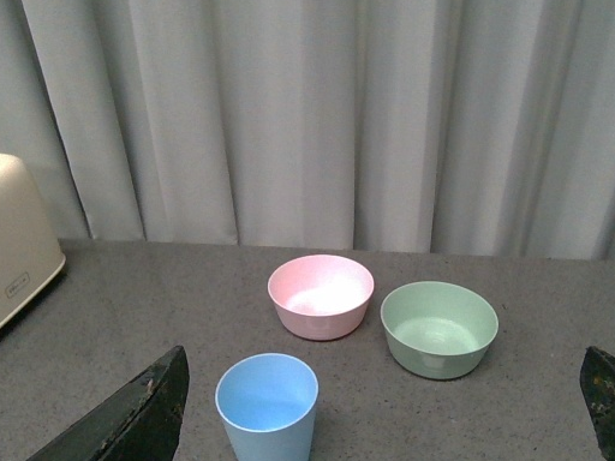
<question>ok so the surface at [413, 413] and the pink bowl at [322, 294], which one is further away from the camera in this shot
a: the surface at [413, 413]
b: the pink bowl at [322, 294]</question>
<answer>b: the pink bowl at [322, 294]</answer>
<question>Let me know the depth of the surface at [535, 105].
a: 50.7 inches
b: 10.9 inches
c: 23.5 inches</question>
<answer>c: 23.5 inches</answer>
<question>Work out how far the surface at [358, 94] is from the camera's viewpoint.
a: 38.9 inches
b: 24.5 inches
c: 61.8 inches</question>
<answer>b: 24.5 inches</answer>
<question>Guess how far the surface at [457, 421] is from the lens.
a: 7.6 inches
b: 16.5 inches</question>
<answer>b: 16.5 inches</answer>
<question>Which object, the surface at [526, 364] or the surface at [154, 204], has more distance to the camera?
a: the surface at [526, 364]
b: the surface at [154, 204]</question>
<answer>b: the surface at [154, 204]</answer>
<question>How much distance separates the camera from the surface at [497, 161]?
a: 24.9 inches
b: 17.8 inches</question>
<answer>a: 24.9 inches</answer>
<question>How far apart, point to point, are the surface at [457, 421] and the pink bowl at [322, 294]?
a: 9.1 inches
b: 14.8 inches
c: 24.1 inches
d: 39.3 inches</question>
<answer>a: 9.1 inches</answer>
